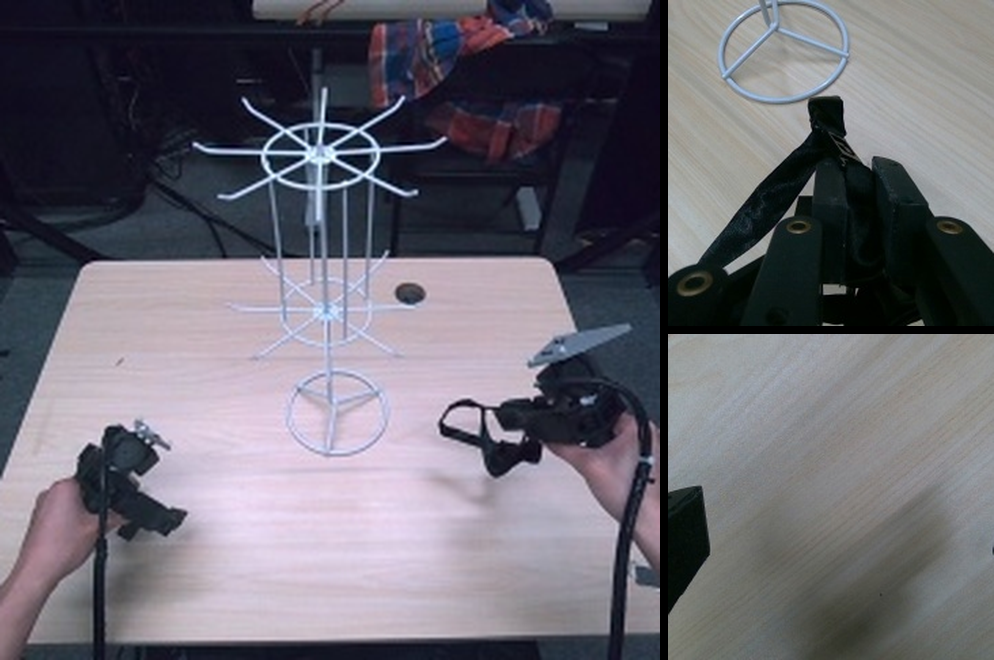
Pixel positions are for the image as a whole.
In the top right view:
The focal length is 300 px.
For this image, determine the depth of the point at (830, 249).
Answer: ~7.9 cm
The point at (930, 311) is how far from the camera?
Answer: ~6.8 cm
how far away is the point at (841, 157) from the camera in this shot
Answer: ~11.6 cm
